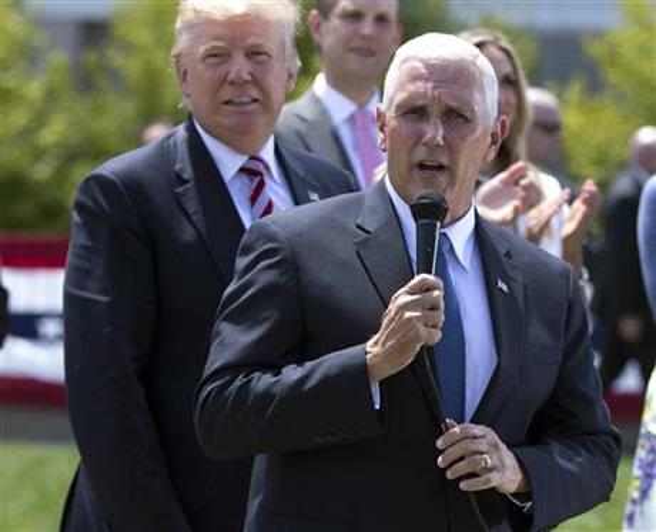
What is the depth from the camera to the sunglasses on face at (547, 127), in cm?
1906.2
